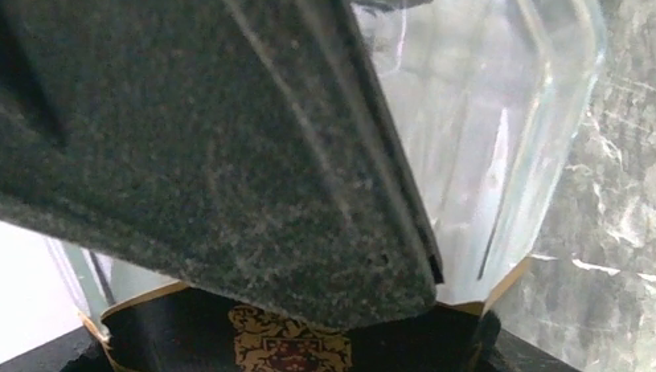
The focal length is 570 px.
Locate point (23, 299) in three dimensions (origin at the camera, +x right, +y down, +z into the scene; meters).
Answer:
(-0.306, 0.114, 0.564)

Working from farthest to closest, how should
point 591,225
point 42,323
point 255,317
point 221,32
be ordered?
point 42,323, point 591,225, point 255,317, point 221,32

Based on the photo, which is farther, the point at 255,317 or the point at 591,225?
the point at 591,225

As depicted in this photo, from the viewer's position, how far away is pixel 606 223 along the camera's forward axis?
29.5cm

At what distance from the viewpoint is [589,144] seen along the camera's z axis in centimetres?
31.9

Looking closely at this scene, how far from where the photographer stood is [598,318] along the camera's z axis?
28.5cm

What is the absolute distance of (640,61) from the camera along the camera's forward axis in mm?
302

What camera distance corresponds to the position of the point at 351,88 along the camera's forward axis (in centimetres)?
4.2

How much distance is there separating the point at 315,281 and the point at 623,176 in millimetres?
287

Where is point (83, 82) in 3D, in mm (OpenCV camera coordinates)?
(-18, -8, 43)

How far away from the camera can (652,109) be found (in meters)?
0.288

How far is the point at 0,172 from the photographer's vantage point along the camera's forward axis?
47 mm

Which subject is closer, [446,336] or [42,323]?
[446,336]

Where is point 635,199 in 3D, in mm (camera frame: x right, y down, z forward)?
(154, 7, 284)

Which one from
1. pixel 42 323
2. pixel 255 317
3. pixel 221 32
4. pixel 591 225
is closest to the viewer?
pixel 221 32

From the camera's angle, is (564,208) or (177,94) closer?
(177,94)

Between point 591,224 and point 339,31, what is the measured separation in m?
0.300

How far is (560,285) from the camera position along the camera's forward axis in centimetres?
31.3

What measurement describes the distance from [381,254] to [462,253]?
3.5 centimetres

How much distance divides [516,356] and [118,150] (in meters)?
0.078

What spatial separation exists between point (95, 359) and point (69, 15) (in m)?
0.067

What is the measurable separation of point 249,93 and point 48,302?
61.3cm

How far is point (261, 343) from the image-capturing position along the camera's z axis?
8.0cm
